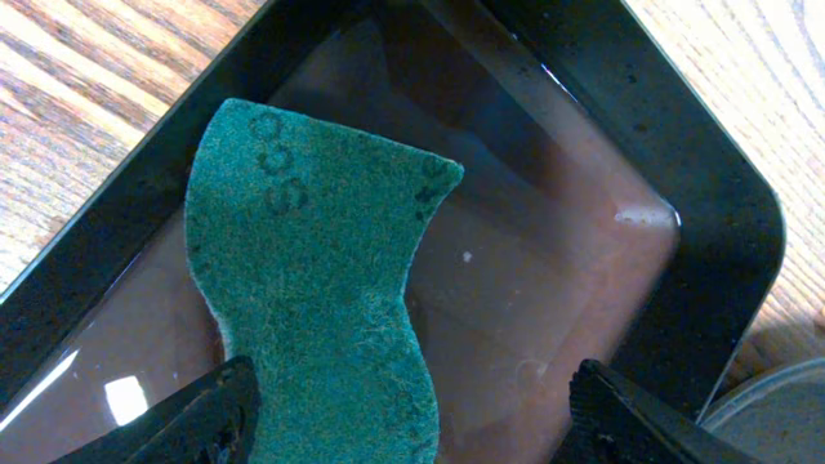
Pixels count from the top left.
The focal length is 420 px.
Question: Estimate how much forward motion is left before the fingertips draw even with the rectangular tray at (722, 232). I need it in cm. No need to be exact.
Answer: 8 centimetres

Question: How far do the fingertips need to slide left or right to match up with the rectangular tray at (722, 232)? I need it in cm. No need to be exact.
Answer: Right by 13 centimetres

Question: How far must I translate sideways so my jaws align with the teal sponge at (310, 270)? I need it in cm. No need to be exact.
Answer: Left by 3 centimetres

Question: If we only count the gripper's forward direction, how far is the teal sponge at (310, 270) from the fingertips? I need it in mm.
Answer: 25 millimetres

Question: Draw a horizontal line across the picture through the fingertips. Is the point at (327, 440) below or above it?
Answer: Below

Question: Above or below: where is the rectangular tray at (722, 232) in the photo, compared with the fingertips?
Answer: Above

